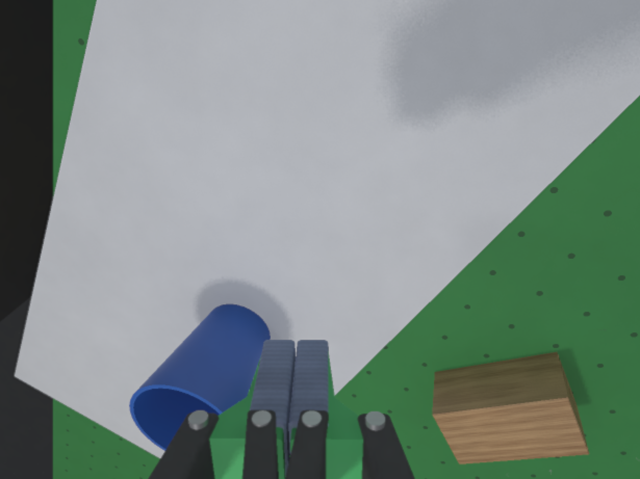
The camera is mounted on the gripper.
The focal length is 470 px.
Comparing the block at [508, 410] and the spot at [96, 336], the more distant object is the spot at [96, 336].
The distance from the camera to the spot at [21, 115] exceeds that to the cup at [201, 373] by 47.4 centimeters.
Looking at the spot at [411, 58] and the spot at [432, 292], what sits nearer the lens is the spot at [411, 58].
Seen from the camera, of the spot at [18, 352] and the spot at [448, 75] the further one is the spot at [18, 352].
